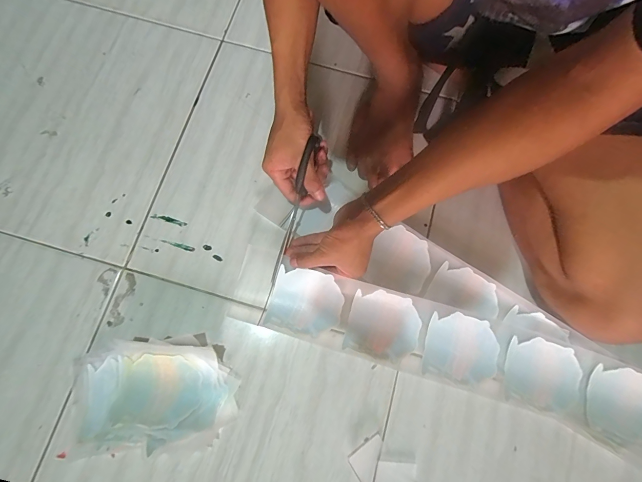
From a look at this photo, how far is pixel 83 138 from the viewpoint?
1.643ft

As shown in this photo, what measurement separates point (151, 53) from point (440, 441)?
28.26 inches

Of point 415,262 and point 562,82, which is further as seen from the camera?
point 415,262

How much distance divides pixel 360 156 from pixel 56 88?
0.493 m

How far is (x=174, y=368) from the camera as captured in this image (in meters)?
0.416

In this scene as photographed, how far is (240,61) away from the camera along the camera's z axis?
0.540 metres

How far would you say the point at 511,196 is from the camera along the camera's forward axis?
0.438m

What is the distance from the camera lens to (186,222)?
0.475 meters

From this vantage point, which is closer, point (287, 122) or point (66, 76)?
point (287, 122)

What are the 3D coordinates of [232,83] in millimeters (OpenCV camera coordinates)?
(-144, -255, 530)

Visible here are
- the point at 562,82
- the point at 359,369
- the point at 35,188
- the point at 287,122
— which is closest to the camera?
the point at 562,82

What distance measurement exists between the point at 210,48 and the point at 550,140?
523 millimetres

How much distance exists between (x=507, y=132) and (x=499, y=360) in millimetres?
302

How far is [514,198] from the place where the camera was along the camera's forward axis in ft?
1.418

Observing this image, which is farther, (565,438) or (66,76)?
(66,76)

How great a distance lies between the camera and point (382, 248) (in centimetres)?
46.7

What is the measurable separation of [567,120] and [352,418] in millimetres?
391

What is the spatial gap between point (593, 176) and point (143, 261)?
1.839ft

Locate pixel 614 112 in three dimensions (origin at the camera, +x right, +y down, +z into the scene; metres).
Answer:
(0.221, -0.097, 0.247)

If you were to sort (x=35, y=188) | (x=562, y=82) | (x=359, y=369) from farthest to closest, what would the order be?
(x=35, y=188) > (x=359, y=369) > (x=562, y=82)

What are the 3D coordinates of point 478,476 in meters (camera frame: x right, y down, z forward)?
(0.195, 0.293, 0.408)

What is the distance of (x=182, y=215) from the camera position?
475 millimetres

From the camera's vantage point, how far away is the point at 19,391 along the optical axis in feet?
1.362
